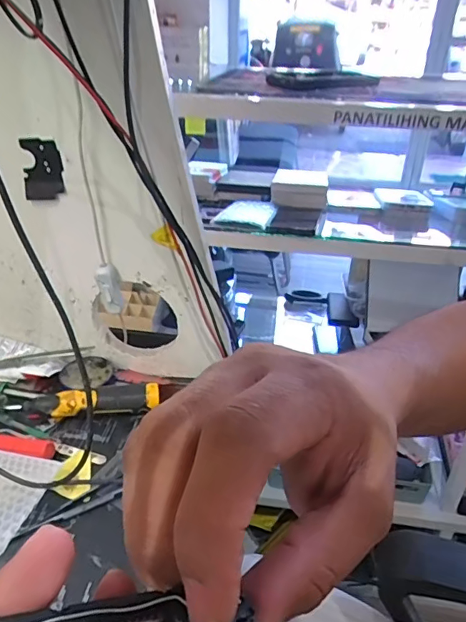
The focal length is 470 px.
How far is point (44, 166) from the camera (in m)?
0.456
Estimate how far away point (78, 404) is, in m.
0.504
